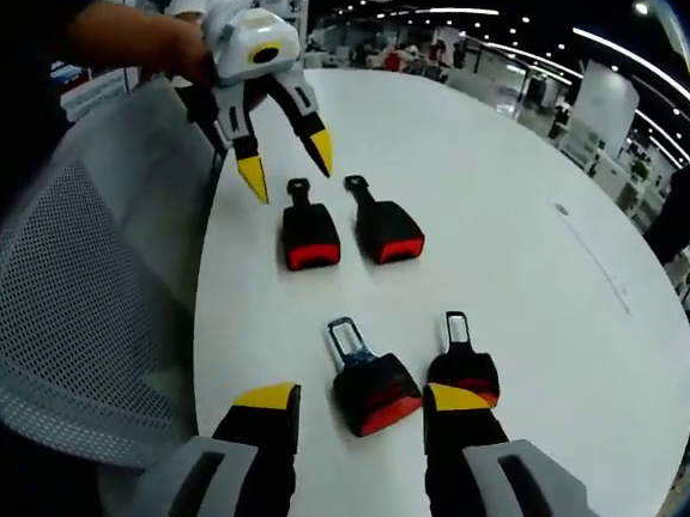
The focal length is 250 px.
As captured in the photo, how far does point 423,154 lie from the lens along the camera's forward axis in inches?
17.31

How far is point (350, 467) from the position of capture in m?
0.133

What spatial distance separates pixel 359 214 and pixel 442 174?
0.217m

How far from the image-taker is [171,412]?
14.0 cm

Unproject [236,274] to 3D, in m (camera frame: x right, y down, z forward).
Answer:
(-0.107, 0.015, 0.234)

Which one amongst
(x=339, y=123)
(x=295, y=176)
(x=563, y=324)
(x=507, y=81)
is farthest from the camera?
(x=507, y=81)

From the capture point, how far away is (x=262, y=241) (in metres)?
0.266

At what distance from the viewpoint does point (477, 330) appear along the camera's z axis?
0.209 m

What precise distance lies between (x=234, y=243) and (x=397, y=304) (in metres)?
0.182

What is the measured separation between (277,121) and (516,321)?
60.2 centimetres

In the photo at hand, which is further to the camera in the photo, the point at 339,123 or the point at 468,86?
the point at 468,86

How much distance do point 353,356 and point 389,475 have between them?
0.099m

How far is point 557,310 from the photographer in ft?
0.740

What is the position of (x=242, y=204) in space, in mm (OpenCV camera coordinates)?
(-133, -71, 307)

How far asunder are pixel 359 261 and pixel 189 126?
33.9cm

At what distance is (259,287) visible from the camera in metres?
0.227

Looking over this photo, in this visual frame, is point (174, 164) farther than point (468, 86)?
No

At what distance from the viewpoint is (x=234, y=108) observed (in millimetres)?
195

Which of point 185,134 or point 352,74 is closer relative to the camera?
point 185,134

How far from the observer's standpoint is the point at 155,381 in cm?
14.8

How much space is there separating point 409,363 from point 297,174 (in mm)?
297

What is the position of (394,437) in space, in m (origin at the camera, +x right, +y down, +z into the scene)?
(0.035, 0.130, 0.149)

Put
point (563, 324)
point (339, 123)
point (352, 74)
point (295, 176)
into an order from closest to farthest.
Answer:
point (563, 324)
point (295, 176)
point (339, 123)
point (352, 74)
